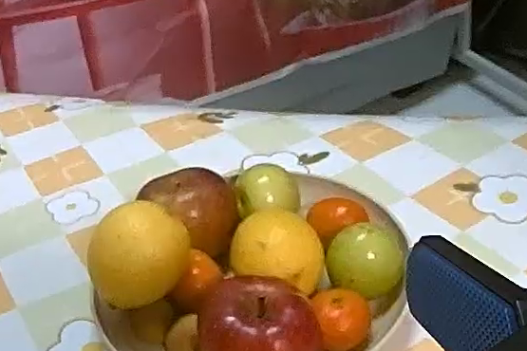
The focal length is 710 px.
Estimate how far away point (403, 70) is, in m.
1.395
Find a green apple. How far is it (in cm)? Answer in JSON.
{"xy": [364, 258], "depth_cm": 38.4}
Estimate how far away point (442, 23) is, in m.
1.385
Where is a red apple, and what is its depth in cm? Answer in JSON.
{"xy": [260, 330], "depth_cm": 33.3}
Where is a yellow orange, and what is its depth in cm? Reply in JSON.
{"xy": [137, 250], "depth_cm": 37.4}
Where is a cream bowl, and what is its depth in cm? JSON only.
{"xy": [384, 330], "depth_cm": 36.0}
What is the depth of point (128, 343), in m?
0.388
